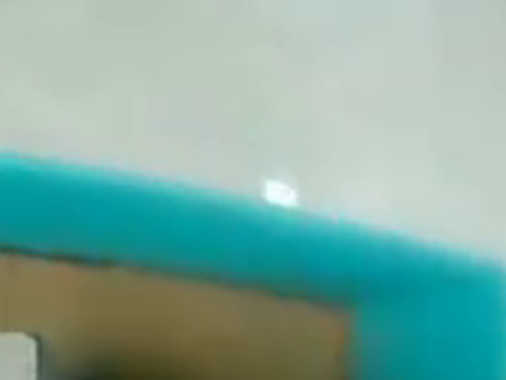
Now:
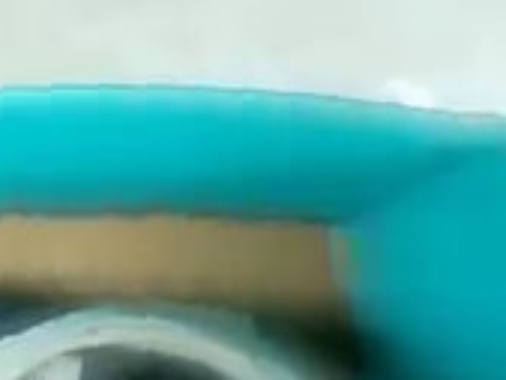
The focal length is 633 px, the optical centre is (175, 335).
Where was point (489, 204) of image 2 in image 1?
[465, 309]
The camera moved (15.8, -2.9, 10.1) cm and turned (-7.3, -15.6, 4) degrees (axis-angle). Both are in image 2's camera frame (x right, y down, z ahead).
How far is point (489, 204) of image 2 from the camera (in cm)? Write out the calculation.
Same point in image 1: (465, 309)
Lens distortion: too large to triangulate
Depth by eye ≈ 19.0 cm
